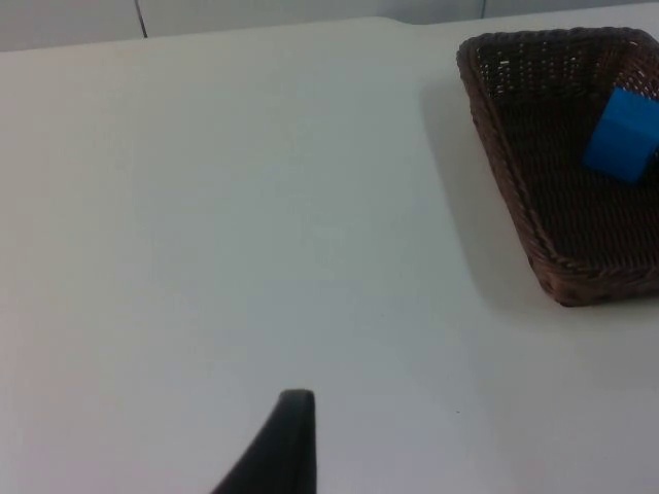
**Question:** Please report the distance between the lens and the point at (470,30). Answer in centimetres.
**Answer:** Approximately 73.0 cm.

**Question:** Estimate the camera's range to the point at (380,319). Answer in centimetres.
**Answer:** Approximately 46.8 cm.

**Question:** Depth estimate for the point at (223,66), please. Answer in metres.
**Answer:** Approximately 0.684 m.

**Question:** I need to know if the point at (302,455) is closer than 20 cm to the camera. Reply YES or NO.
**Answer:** YES.

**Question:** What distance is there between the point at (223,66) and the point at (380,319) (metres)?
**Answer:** Approximately 0.366 m.

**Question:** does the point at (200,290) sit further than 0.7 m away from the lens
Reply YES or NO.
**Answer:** NO.

